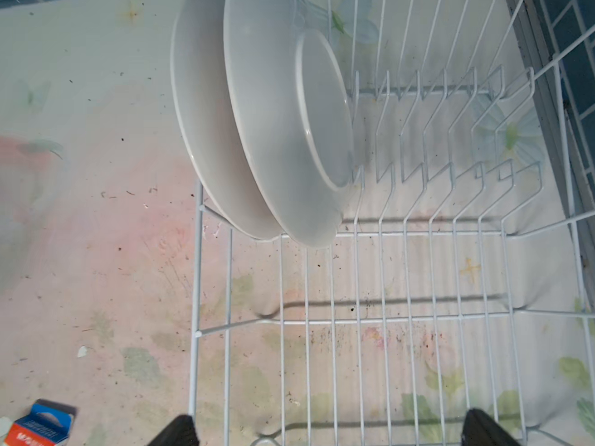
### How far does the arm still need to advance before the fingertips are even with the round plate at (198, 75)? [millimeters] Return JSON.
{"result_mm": 162}

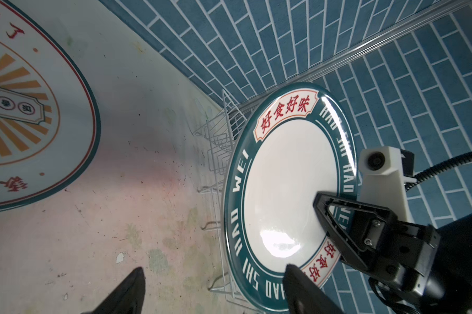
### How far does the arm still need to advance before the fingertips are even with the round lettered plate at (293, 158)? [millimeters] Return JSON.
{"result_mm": 83}

